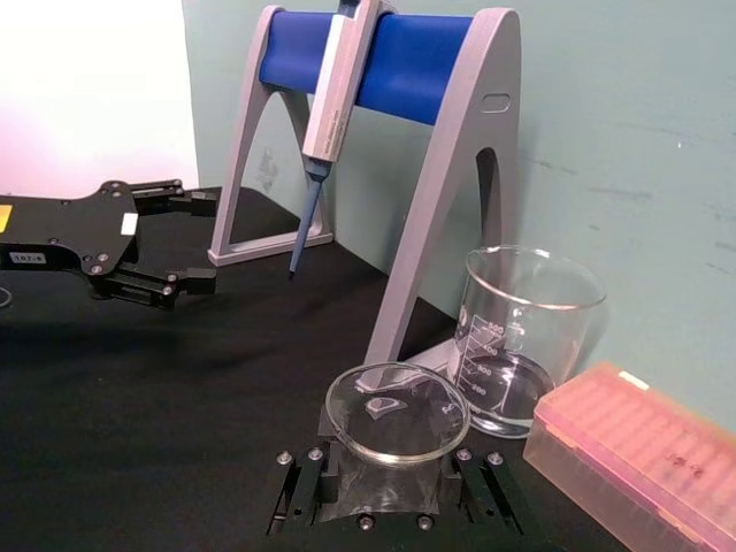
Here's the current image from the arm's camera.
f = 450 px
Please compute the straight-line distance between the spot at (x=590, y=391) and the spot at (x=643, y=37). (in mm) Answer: 232 millimetres
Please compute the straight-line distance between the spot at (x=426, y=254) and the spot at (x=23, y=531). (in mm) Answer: 277 millimetres
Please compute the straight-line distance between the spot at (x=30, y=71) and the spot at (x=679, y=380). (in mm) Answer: 1034 millimetres
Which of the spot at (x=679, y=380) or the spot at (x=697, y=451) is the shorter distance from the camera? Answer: The spot at (x=697, y=451)
